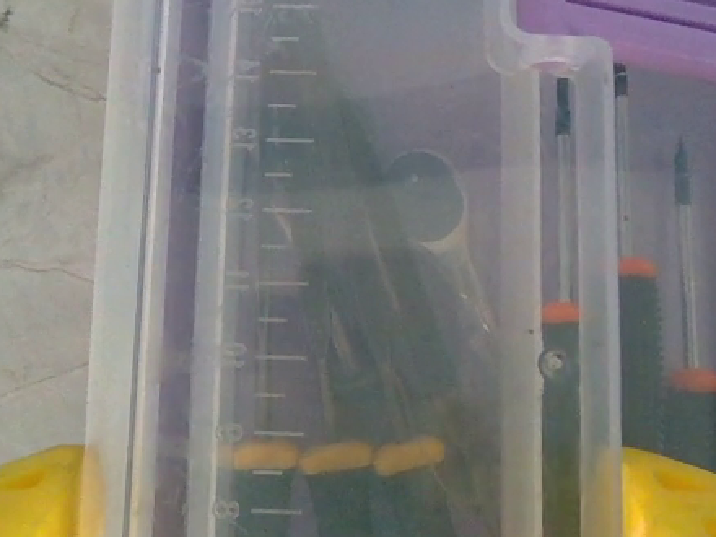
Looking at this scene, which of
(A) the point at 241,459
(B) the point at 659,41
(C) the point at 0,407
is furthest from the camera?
(C) the point at 0,407

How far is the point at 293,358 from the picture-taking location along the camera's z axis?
115 millimetres

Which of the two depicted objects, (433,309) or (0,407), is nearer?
(433,309)

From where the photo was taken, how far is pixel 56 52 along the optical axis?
0.639ft

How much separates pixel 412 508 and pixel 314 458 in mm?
19

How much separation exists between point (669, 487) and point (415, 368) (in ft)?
0.161

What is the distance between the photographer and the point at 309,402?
11.5 centimetres

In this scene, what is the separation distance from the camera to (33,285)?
19.1 cm

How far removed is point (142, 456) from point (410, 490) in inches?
1.83

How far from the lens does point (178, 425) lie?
0.346ft

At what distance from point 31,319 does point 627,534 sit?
17.1 centimetres

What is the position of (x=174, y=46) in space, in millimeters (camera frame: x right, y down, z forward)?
(-32, -39, 109)

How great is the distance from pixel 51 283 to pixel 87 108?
5.5 centimetres

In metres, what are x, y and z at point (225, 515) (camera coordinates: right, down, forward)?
(-0.022, 0.041, 0.107)

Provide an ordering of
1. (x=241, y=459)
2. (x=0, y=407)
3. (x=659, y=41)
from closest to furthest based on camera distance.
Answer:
(x=241, y=459), (x=659, y=41), (x=0, y=407)

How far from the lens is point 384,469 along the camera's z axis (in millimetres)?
115

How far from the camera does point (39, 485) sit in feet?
0.260

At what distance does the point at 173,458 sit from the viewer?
4.10 inches

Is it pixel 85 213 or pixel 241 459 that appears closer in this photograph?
pixel 241 459

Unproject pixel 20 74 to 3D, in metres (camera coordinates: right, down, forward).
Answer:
(-0.105, -0.060, 0.193)

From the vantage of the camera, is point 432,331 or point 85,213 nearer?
point 432,331

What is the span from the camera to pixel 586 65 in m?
0.119

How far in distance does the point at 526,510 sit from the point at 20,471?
0.258 feet
